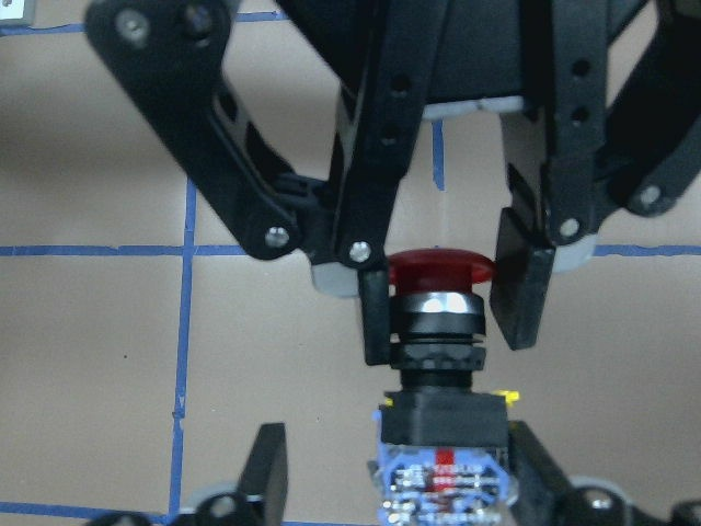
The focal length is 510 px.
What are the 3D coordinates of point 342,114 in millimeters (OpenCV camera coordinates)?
(-3, -30, 104)

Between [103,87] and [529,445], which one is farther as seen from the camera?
[103,87]

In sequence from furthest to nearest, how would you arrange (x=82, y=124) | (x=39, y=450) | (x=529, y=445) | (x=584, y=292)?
1. (x=82, y=124)
2. (x=39, y=450)
3. (x=584, y=292)
4. (x=529, y=445)

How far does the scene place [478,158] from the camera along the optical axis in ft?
1.54

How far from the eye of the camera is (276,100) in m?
0.50

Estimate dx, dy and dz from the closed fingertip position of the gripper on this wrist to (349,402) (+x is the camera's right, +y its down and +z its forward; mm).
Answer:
(-17, 68, 291)

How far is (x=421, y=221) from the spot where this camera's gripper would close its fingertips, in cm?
32.4

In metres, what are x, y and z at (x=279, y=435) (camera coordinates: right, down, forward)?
(-0.021, 0.047, 0.136)

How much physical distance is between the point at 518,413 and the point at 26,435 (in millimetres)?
456

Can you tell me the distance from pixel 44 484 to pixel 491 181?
0.50 meters

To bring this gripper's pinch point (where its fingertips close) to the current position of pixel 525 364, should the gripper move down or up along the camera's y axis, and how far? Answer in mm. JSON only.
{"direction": "down", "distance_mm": 31}

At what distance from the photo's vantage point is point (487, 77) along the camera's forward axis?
9.7 centimetres

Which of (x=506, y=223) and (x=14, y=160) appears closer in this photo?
(x=506, y=223)

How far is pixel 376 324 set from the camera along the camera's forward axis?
0.14m

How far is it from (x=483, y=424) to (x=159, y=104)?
0.11m

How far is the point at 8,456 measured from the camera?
18.76 inches

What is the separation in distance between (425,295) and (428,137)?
1.179ft

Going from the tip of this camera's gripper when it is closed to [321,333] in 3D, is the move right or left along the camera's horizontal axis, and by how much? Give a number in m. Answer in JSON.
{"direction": "left", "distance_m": 0.043}

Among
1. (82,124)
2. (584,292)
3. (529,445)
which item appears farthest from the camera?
(82,124)

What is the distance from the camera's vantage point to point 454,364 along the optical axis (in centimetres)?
14.2

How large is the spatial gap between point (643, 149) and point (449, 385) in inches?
3.07

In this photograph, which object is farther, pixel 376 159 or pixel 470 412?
pixel 470 412

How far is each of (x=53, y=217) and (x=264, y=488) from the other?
495 millimetres

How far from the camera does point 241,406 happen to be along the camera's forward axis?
1.512 feet

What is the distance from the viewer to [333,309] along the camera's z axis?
18.25 inches

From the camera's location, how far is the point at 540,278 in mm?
128

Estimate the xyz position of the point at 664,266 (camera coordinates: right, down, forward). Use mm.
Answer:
(267, 6, 438)
